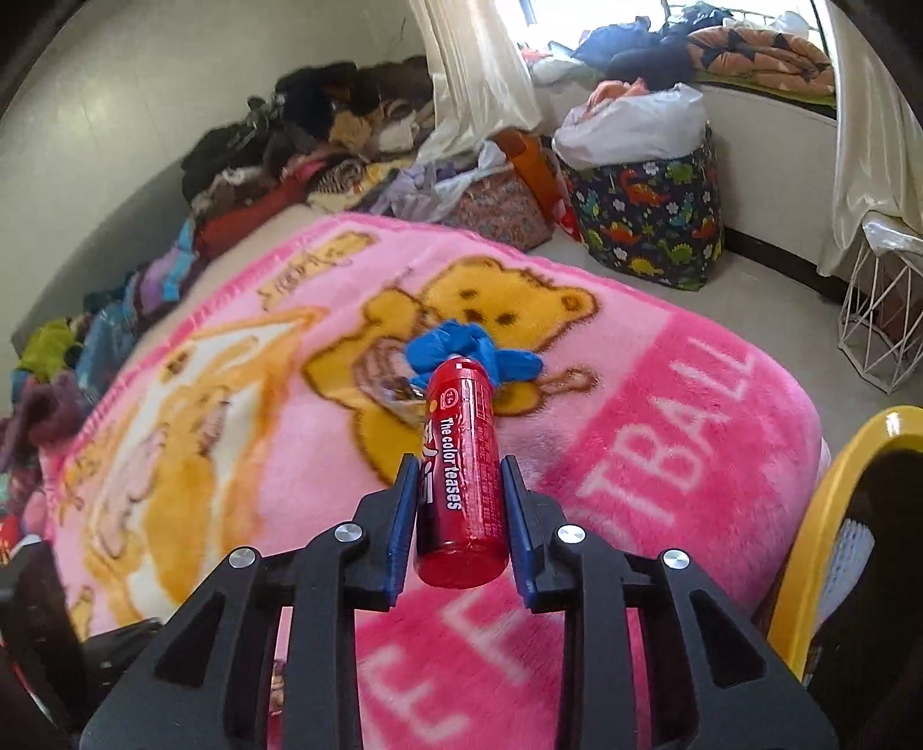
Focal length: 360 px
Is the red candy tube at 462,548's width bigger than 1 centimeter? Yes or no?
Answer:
yes
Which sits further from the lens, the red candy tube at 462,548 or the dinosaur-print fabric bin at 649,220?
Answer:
dinosaur-print fabric bin
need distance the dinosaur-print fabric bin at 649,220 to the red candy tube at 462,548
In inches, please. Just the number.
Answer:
40.7
